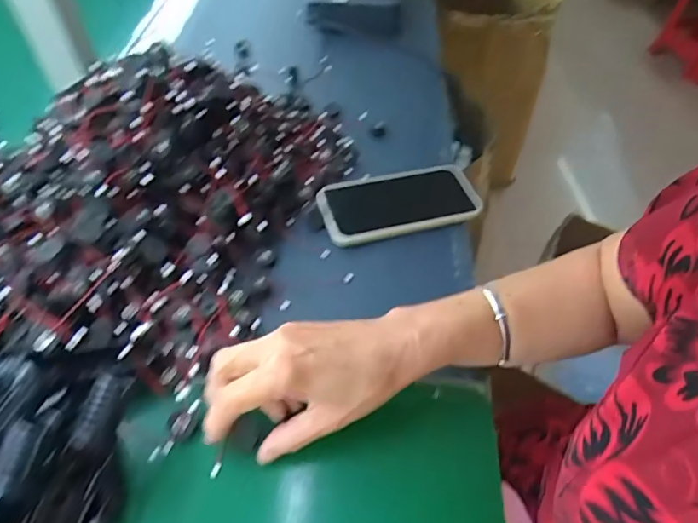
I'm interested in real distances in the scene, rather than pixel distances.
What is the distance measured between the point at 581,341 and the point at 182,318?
1.055ft

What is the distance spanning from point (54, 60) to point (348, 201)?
0.338 m

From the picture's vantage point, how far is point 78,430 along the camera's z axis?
30.4 centimetres

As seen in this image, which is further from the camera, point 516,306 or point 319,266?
point 319,266

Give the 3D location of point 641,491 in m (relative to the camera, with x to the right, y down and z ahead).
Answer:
(0.135, 0.106, 0.217)

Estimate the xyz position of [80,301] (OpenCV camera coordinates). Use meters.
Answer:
(-0.202, 0.031, 0.388)

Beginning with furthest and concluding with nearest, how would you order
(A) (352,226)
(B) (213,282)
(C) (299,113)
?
(C) (299,113) > (A) (352,226) > (B) (213,282)

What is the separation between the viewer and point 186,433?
0.363 meters

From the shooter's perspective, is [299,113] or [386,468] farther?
[299,113]

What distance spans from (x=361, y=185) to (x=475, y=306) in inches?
8.79

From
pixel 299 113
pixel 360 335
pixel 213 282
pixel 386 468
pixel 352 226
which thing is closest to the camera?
pixel 360 335

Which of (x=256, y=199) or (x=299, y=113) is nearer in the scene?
(x=256, y=199)

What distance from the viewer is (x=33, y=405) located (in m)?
0.303

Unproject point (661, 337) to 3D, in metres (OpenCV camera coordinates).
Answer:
(0.154, 0.037, 0.229)

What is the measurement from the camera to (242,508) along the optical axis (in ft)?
1.181

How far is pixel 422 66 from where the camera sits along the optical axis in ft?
2.401

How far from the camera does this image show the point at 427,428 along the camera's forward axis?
377mm

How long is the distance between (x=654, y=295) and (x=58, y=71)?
59.3 centimetres

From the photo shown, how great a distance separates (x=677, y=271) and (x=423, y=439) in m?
0.218

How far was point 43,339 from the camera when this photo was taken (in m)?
0.383

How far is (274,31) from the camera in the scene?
2.565ft

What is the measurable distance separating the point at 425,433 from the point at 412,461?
23 mm

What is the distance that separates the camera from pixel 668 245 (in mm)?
258
